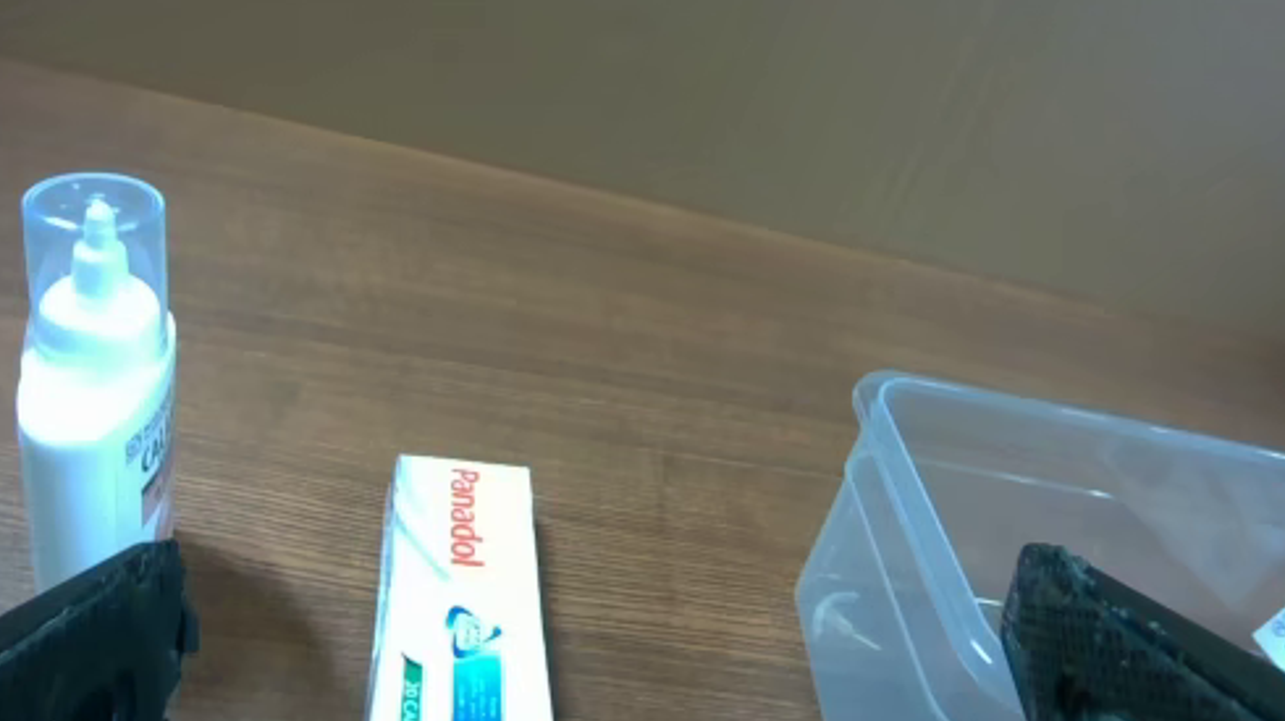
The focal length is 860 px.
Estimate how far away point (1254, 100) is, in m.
0.59
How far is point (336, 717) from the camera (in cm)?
25.0
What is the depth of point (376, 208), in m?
0.52
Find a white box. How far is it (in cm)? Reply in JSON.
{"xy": [457, 688], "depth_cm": 23.7}
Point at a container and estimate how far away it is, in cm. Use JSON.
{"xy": [1220, 523], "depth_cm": 32.9}
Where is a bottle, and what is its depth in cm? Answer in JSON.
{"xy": [95, 370], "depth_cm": 19.8}
